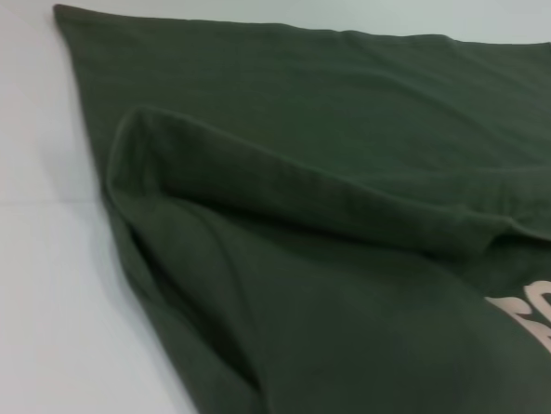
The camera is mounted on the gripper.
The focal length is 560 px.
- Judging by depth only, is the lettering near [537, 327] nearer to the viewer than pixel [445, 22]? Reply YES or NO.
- YES
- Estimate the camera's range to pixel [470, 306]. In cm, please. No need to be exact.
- 28 centimeters
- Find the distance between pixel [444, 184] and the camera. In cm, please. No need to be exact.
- 35 centimeters
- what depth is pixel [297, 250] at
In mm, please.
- 279 millimeters
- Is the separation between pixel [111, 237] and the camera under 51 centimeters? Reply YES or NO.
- YES
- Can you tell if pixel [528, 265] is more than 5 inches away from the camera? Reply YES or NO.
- YES
